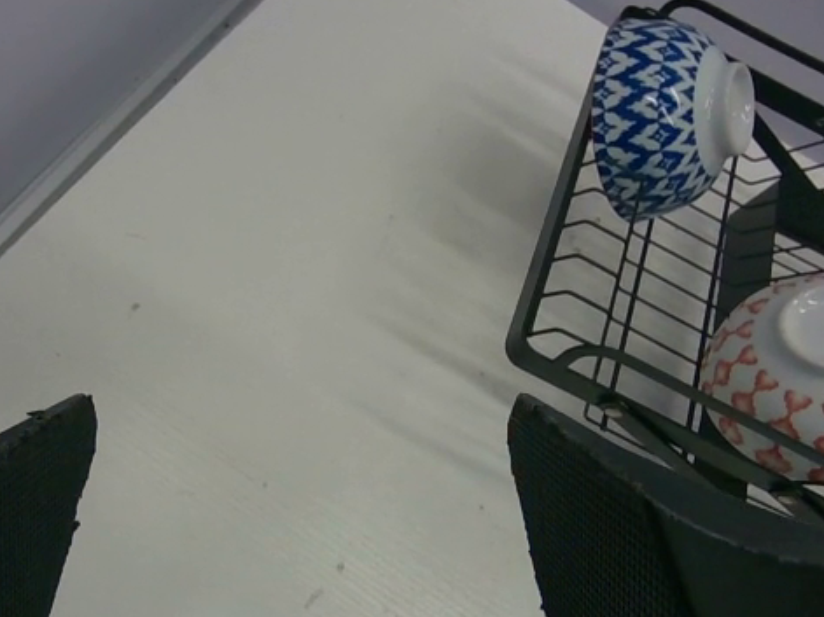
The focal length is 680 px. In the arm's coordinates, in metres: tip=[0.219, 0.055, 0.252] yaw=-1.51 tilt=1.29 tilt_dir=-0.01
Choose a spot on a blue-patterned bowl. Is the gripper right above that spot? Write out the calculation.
Blue-patterned bowl: pixel (672, 100)
Going straight down, the gripper lands at: (210, 571)
Offset right in the image ≈ 0.204 m
Offset up in the image ≈ 0.209 m
Image right, in the arm's axes = (cos(yaw), sin(yaw)) = (cos(-1.51), sin(-1.51)) = (0.061, -0.998)
Image up, in the arm's axes = (-sin(yaw), cos(yaw)) = (0.998, 0.061)
Move = offset right * image right + offset up * image up = 0.204 * (0.061, -0.998) + 0.209 * (0.998, 0.061) = (0.221, -0.191) m
Target = tip + move = (0.219, 0.055) + (0.221, -0.191) = (0.440, -0.136) m
Length of the move = sqrt(0.221^2 + (-0.191)^2) = 0.292 m
Lined up (within 0.02 m)? 0.292 >= 0.02, so no
